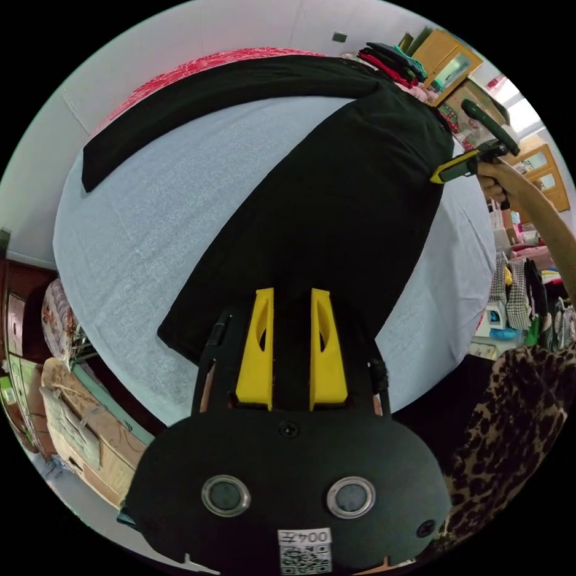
Q: Check whether the distance from the camera to pixel 328,171 is below 100 mm. True or false?
A: false
Q: Pixel 355,228: less than 400 mm from camera? True or false?
A: true
Q: What's the camera depth reading for pixel 287,192, in mm? Roughly is fine.
A: around 195 mm
Q: Estimate depth: pixel 285,255. Report lengths in mm. Roughly is fine.
A: around 187 mm
Q: Can you tell if pixel 322,201 is more than 260 mm away from the camera? True or false?
A: false
